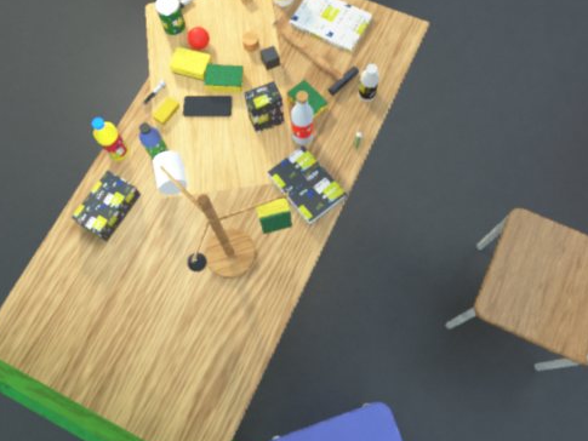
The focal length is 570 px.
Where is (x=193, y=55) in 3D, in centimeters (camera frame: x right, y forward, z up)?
(-31.1, 172.8, 51.3)

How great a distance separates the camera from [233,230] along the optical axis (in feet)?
5.178

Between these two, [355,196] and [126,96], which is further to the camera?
[126,96]

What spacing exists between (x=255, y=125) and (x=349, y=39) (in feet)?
1.420

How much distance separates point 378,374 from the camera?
2.352 metres

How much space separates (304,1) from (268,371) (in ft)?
4.759

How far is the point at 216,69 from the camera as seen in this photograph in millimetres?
1709

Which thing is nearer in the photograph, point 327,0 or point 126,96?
point 327,0

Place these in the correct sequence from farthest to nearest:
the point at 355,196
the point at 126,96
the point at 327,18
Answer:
the point at 126,96
the point at 355,196
the point at 327,18

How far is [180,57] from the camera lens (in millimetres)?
1726

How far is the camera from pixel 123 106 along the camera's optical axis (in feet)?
9.061

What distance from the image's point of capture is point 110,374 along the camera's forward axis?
1480 millimetres

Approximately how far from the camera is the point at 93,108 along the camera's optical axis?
2761 mm

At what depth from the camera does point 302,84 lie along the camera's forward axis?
1.695m

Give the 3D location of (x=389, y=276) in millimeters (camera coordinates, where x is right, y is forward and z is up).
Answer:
(415, 2474, -243)

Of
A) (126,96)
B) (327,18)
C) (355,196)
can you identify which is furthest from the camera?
(126,96)

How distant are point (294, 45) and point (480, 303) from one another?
1.075 metres

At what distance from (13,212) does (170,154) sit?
158.1 centimetres

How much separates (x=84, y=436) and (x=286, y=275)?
2.050ft

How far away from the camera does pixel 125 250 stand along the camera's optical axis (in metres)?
1.582

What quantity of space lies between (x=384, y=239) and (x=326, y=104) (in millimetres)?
995

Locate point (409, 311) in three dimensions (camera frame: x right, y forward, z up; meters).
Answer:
(0.488, 2.427, -0.387)
